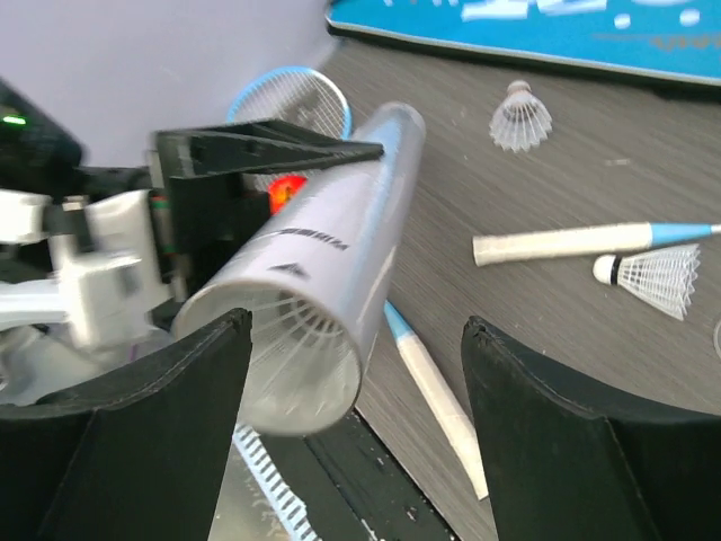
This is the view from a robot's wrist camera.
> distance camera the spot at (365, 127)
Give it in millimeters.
347 millimeters or so.
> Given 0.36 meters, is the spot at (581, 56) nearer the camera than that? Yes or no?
No.
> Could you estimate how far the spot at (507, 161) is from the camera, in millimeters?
Depth: 497 millimeters.
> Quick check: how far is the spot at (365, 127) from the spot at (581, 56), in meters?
Around 0.31 meters.
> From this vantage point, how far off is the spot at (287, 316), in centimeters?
Somewhere near 18 centimeters.
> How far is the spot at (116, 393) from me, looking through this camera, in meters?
I'd estimate 0.08 meters.
